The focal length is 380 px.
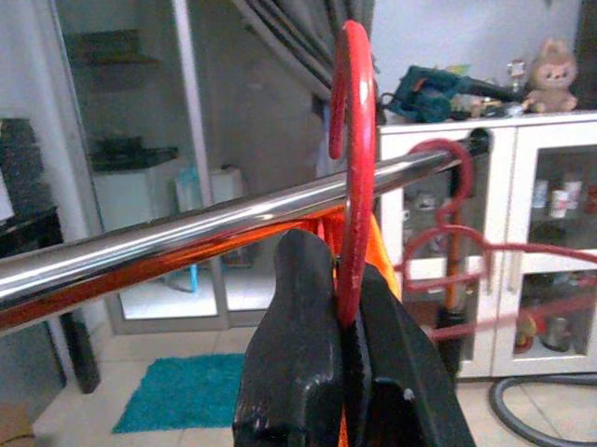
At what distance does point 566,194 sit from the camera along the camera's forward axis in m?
1.004

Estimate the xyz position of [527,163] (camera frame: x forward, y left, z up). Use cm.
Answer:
(96.3, -57.5, 15.2)

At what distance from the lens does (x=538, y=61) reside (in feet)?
3.862

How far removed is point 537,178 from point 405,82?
435 millimetres

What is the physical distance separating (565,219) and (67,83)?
1.571m

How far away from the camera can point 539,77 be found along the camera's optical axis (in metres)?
1.157

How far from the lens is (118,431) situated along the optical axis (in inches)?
42.26

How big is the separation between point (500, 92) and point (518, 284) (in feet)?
1.794

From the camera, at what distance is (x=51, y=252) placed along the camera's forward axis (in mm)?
119

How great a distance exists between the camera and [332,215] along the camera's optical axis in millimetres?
163

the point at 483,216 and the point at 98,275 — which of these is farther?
the point at 483,216

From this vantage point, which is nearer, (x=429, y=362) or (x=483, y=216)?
(x=429, y=362)

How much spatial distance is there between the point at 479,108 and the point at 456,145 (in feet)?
3.140

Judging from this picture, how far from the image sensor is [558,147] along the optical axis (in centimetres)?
95.8

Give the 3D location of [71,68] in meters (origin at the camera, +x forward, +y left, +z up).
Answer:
(1.250, 0.771, 0.515)

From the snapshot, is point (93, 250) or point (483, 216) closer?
point (93, 250)

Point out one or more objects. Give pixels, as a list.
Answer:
- red hanger (355, 140)

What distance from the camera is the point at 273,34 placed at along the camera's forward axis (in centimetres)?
122.2
